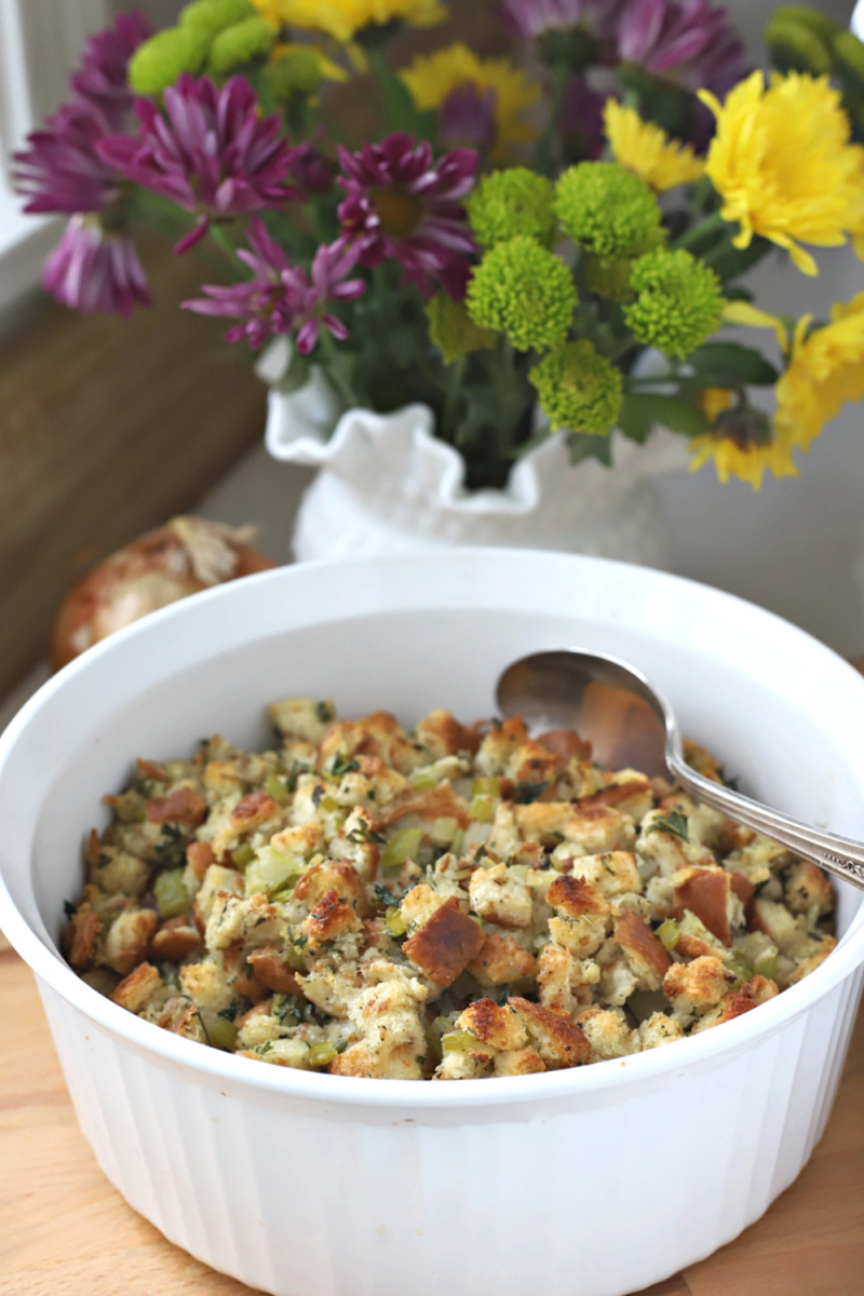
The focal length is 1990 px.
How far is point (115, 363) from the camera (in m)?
0.747
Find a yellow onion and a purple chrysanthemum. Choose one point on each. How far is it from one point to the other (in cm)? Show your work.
Yellow onion: at (151, 579), depth ≈ 65.6 cm
Purple chrysanthemum: at (83, 130), depth ≈ 59.9 cm
Difference in the image plane ≈ 13.4 cm
Depth difference = 65.6 − 59.9 = 5.7 cm
Total distance = √(difference in the image plane² + depth difference²) = √(13.4² + 5.7²) = 14.6 cm
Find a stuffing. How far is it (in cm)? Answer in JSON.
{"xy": [434, 900], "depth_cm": 50.0}
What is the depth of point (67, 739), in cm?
54.0
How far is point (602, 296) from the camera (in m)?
0.583
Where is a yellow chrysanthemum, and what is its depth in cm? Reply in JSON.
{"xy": [485, 79], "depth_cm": 67.2}
